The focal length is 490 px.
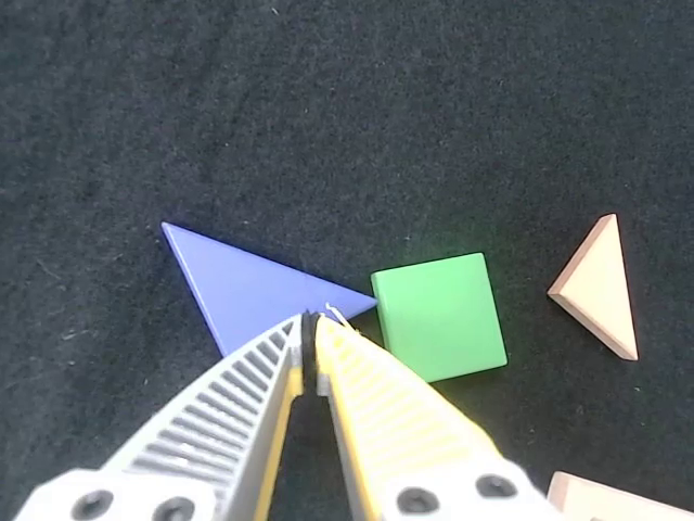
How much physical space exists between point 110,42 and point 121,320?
0.274ft

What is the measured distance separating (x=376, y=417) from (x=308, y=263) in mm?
66

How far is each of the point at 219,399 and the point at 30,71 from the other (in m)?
0.12

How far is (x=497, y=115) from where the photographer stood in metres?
0.17

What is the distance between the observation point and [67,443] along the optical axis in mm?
134

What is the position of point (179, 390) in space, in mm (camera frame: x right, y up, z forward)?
(-44, -39, 141)

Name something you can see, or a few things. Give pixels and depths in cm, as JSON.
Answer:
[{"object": "tan triangle", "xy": [599, 288], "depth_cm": 15.9}, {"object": "green square", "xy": [439, 315], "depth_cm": 14.7}, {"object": "blue triangle", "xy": [244, 288], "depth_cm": 14.0}]

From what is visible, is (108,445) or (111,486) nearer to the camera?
(111,486)

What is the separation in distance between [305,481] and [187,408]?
65mm

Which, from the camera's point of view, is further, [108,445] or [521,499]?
[108,445]

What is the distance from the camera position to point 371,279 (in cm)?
15.1

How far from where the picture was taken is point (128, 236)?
0.14 m

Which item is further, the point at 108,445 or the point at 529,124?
the point at 529,124

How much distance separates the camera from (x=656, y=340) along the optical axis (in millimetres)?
169

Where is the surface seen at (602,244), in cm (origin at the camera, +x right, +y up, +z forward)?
(8.7, 0.3, 16.1)

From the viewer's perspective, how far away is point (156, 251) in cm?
14.5

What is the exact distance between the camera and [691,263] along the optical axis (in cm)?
17.5

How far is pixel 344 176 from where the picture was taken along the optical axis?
15.7 centimetres
